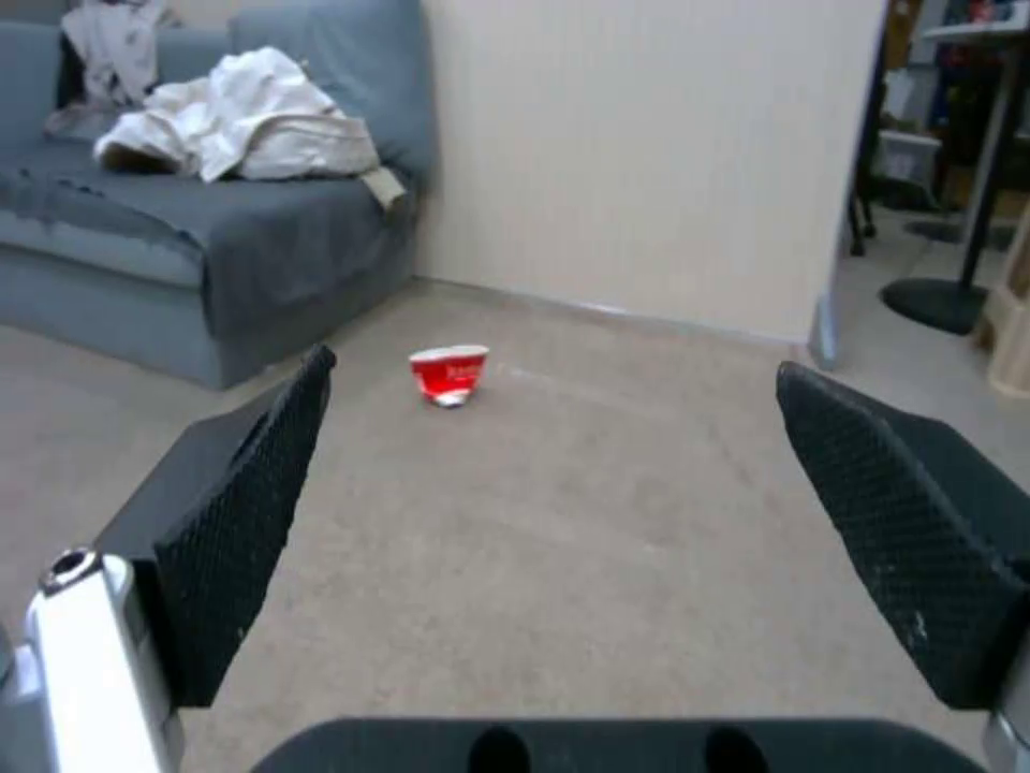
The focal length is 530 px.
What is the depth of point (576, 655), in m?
0.604
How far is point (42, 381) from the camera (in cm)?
111.3
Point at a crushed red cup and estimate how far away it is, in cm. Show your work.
Position in the image: (449, 372)
Opposite edges: (417, 381), (480, 373)
Size in the image = √((480 − 417)² + (381 − 373)²) = 64 px
Actual size ≈ 13.0 cm
Depth = focal length × actual size / size in the image = 530 × 13.0 / 64 = 107.7 cm
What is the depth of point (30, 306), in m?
1.277
